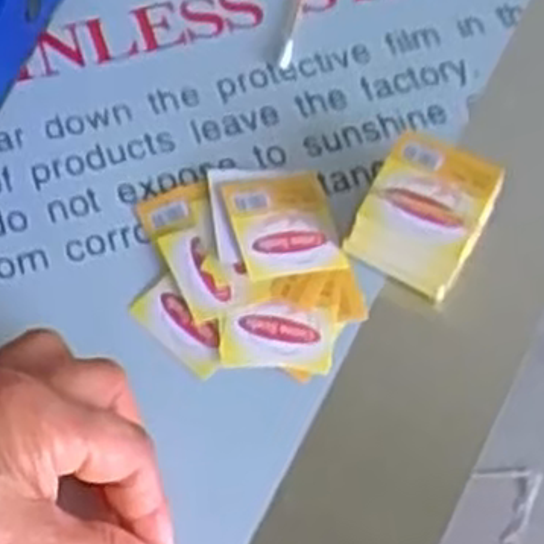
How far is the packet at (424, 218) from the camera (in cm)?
39.5
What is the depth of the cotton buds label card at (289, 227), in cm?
40.4
